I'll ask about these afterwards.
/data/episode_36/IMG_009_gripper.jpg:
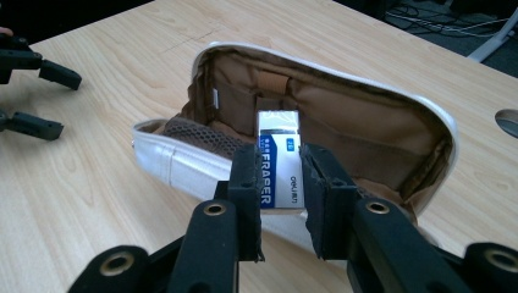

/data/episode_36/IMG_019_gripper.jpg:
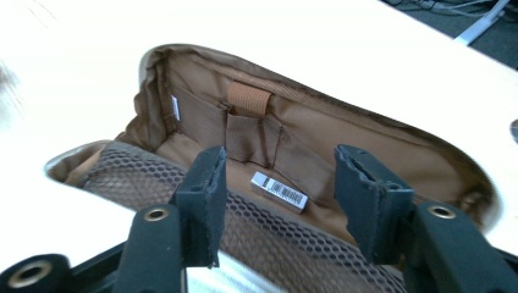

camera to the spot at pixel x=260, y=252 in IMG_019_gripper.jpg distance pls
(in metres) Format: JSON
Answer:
{"result_m": 0.134}
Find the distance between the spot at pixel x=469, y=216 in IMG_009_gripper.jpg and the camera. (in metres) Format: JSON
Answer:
{"result_m": 0.232}
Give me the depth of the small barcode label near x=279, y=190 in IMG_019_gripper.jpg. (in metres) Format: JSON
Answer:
{"result_m": 0.195}
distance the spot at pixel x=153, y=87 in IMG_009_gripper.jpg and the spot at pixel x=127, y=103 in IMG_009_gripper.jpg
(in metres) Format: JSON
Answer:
{"result_m": 0.037}
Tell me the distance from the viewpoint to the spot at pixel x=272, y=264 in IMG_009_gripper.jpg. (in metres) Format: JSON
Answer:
{"result_m": 0.209}
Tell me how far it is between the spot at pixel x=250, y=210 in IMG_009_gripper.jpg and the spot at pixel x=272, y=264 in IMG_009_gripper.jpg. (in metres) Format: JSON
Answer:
{"result_m": 0.155}
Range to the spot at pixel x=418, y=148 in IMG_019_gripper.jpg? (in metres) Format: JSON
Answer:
{"result_m": 0.133}
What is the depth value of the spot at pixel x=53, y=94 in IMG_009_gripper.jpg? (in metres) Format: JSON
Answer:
{"result_m": 0.330}
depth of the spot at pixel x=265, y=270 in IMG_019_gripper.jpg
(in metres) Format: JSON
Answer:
{"result_m": 0.129}
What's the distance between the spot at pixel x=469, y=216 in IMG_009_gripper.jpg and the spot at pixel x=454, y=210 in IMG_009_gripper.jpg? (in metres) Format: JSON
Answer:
{"result_m": 0.012}
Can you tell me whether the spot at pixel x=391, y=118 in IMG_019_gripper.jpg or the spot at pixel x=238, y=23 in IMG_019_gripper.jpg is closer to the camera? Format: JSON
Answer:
{"result": "spot at pixel x=391, y=118 in IMG_019_gripper.jpg"}
